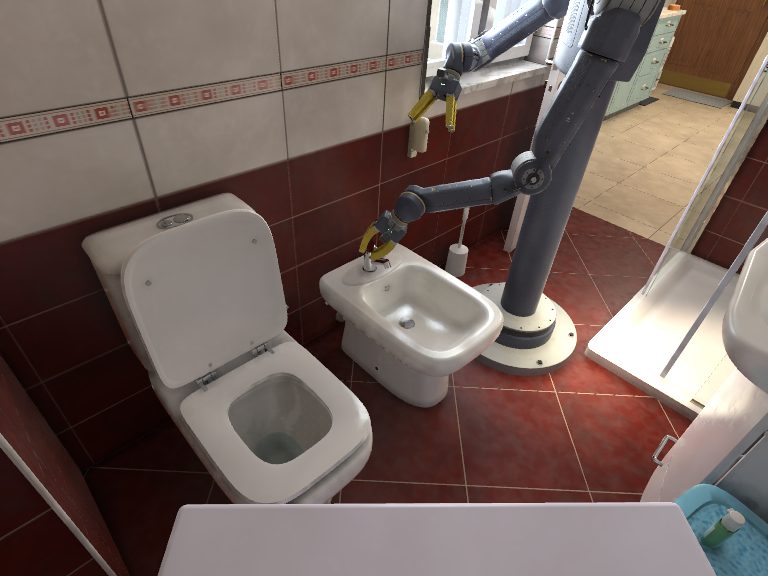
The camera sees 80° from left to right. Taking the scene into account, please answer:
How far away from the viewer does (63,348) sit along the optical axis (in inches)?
46.38

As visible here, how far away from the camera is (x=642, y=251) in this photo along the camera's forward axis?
2584 millimetres

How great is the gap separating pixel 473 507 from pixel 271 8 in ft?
3.869

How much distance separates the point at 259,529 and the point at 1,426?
467 millimetres

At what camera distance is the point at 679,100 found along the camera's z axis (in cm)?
506.3

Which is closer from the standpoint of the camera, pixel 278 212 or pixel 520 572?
pixel 520 572

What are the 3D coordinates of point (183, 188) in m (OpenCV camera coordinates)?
(-0.524, -0.260, 1.193)

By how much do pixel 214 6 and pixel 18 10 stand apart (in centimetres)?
37.5

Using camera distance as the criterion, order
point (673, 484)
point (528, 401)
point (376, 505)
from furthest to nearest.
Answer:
point (528, 401), point (673, 484), point (376, 505)

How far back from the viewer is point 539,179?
1.243 m

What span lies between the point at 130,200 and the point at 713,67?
20.886 ft

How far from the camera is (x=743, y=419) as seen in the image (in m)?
0.904

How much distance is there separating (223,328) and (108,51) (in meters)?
0.652

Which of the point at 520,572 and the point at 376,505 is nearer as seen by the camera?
the point at 520,572

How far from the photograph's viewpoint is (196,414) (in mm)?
1106

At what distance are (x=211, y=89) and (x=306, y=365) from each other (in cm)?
74.0

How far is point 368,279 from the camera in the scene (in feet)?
5.249

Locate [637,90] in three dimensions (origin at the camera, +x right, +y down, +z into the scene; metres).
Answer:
(2.444, -1.904, 4.401)

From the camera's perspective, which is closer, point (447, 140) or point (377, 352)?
point (377, 352)

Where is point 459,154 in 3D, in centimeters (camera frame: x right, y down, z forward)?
(33.1, -58.5, 200.1)

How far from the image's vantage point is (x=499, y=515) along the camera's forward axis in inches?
20.84

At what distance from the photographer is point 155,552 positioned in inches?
49.17

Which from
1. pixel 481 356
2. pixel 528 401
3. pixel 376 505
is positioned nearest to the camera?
pixel 376 505
